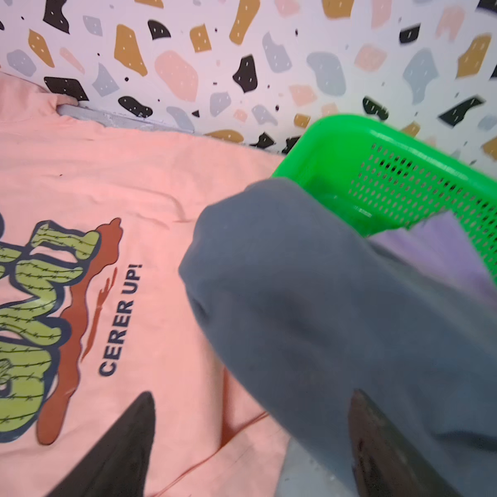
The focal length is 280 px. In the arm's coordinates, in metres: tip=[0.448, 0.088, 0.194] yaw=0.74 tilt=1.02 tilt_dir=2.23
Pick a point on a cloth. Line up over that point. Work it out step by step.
Cloth: at (27, 318)
Where the gripper would land: (222, 418)
Gap right in the picture: about -0.183 m
Gap up in the picture: about 0.077 m
Picture right, in the arm's axes = (cos(yaw), sin(yaw)) = (cos(0.74), sin(0.74)) = (0.738, 0.674)
Picture up, in the arm's axes = (-sin(yaw), cos(yaw)) = (-0.674, 0.738)
Move = gap right * picture right + gap up * picture up = -0.183 * (0.738, 0.674) + 0.077 * (-0.674, 0.738) = (-0.187, -0.067) m
Target = tip + move = (0.448, 0.088) + (-0.187, -0.067) = (0.261, 0.021) m
Length of the move = sqrt((-0.187)^2 + (-0.067)^2) = 0.199 m
Lined up already (within 0.02 m)? 0.199 >= 0.02, so no
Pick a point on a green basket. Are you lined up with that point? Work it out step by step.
Green basket: at (387, 182)
Where the gripper would land: (222, 418)
Gap right in the picture: about 0.183 m
Gap up in the picture: about 0.226 m
Picture right, in the arm's axes = (cos(yaw), sin(yaw)) = (cos(0.74), sin(0.74)) = (0.738, 0.674)
Picture up, in the arm's axes = (-sin(yaw), cos(yaw)) = (-0.674, 0.738)
Move = gap right * picture right + gap up * picture up = 0.183 * (0.738, 0.674) + 0.226 * (-0.674, 0.738) = (-0.017, 0.290) m
Target = tip + move = (0.448, 0.088) + (-0.017, 0.290) = (0.431, 0.378) m
Length of the move = sqrt((-0.017)^2 + 0.290^2) = 0.290 m
Lined up (within 0.02 m)? 0.290 >= 0.02, so no
